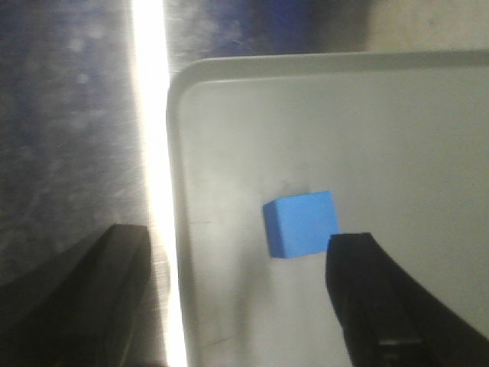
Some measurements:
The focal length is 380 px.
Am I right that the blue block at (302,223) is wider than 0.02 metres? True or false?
True
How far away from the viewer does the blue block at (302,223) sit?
0.225 metres
